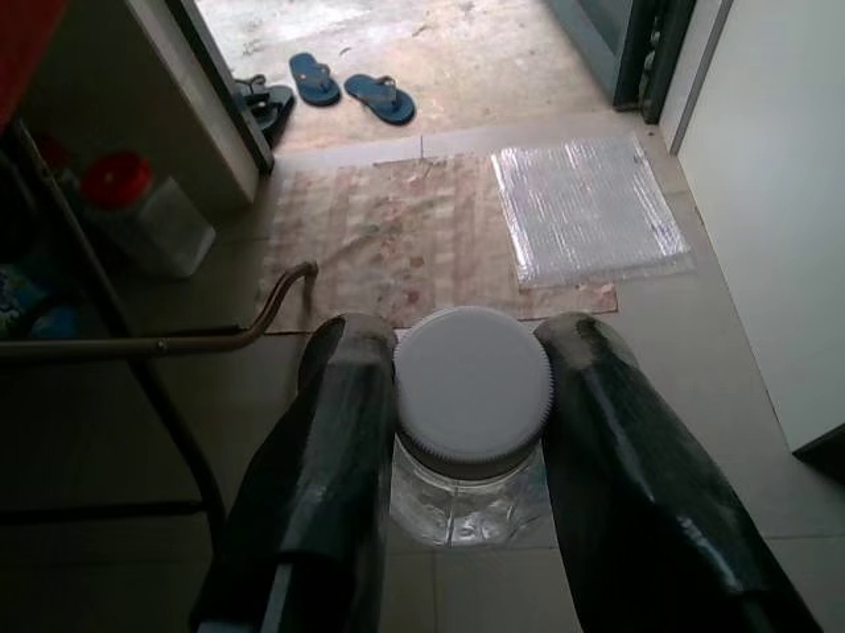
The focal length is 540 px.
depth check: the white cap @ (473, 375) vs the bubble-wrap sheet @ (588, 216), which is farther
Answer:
The bubble-wrap sheet.
